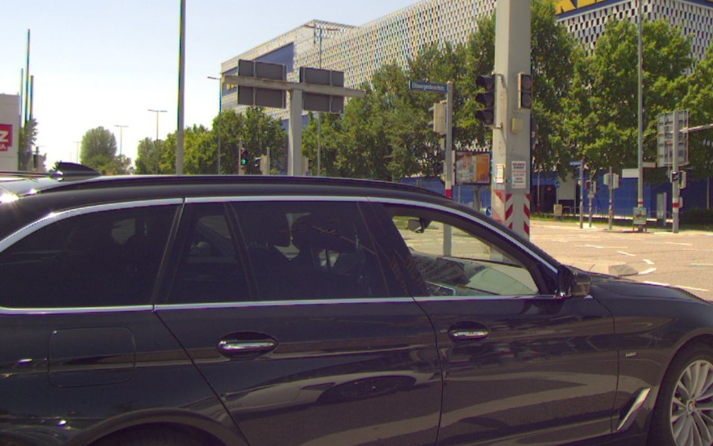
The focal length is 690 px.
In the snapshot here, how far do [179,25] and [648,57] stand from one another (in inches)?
1605

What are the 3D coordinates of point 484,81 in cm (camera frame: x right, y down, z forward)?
(205, -220, 1114)

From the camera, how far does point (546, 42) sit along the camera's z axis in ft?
198

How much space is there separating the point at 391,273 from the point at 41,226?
207cm

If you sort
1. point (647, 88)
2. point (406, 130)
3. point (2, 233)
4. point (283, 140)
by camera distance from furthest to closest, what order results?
point (406, 130)
point (647, 88)
point (283, 140)
point (2, 233)

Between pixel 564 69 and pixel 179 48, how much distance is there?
4657 centimetres

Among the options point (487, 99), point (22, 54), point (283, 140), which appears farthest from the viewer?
point (22, 54)

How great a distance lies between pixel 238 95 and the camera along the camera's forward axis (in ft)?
89.9

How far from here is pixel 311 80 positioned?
28444 mm

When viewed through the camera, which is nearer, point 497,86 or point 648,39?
point 497,86

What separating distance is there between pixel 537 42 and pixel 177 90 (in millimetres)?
46360

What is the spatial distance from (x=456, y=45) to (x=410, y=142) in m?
12.3

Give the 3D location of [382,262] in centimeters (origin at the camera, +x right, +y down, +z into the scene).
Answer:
(17, 24, 448)

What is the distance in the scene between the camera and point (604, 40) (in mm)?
54598

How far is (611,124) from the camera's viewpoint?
50.5m

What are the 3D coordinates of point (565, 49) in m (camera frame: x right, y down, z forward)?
(17.99, -14.48, 59.65)

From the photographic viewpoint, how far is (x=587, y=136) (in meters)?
55.8

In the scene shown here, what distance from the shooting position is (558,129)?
5587cm

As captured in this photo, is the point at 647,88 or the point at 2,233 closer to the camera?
the point at 2,233

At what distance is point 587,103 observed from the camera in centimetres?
5440

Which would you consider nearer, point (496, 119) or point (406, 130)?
point (496, 119)

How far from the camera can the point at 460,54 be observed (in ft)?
245

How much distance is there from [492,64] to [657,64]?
47.2 meters
